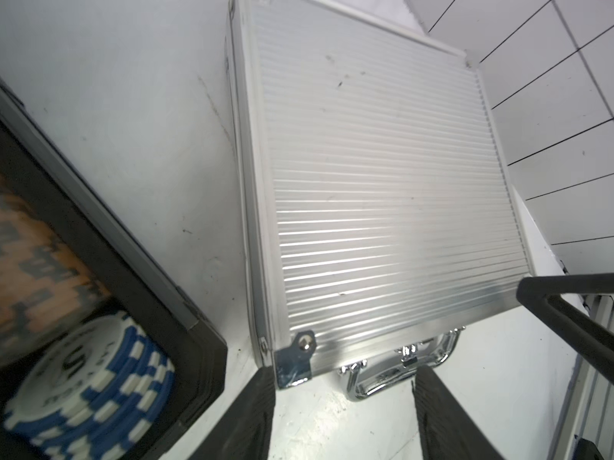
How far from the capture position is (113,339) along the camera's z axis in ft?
0.329

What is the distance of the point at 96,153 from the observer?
0.156 metres

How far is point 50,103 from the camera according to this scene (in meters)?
0.153

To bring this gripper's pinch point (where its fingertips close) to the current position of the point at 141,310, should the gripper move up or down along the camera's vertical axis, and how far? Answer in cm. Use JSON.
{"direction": "up", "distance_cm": 2.2}

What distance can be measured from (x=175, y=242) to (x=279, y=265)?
0.263ft

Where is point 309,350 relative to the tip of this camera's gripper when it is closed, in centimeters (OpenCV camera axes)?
(-0.9, -0.3, 1.5)

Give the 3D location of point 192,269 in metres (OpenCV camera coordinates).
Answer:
(-0.066, 0.022, 0.160)

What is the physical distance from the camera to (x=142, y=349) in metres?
0.101

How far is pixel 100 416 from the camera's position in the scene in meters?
0.089

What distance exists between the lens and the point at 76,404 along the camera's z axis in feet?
0.287

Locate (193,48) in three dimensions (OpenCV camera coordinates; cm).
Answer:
(-7.6, -11.7, 18.8)

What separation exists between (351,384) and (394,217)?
0.114m

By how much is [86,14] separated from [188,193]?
0.374ft

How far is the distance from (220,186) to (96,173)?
2.41 inches

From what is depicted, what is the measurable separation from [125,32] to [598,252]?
1.830 ft

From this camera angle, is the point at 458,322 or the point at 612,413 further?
the point at 612,413

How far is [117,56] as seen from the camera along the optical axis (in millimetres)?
170

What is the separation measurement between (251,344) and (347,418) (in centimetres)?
8.3

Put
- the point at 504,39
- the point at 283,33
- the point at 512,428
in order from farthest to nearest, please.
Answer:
the point at 504,39 → the point at 512,428 → the point at 283,33

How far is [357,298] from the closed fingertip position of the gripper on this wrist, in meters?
0.037

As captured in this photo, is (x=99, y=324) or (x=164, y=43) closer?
(x=99, y=324)

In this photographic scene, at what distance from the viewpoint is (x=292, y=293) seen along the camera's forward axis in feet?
0.370

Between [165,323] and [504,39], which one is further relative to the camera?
[504,39]

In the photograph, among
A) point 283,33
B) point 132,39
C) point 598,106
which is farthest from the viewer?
point 598,106

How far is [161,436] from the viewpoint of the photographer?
0.099 metres

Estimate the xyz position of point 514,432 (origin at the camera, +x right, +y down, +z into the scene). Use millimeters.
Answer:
(196, 180, 222)

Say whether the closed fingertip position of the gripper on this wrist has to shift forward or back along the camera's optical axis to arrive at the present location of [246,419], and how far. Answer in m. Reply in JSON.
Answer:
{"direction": "back", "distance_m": 0.023}
